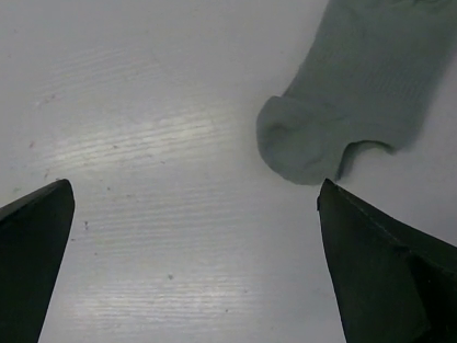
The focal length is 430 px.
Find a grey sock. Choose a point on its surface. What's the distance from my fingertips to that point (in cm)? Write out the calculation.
Where the fingertips would meet: pixel (194, 193), depth ≈ 14.9 cm
Grey sock: pixel (391, 30), depth ≈ 26.3 cm
Ahead = object depth - fingertip depth = 26.3 - 14.9 = 11.4 cm
Right of the fingertips ≈ 11.7 cm
Down from the fingertips ≈ -8.6 cm
Total distance = √(ahead² + right² + down²) = √(11.4² + 11.7² + (-8.6)²) = 18.5 cm
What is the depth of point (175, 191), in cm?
30.5
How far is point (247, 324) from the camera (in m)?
0.29
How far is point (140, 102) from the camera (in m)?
0.32
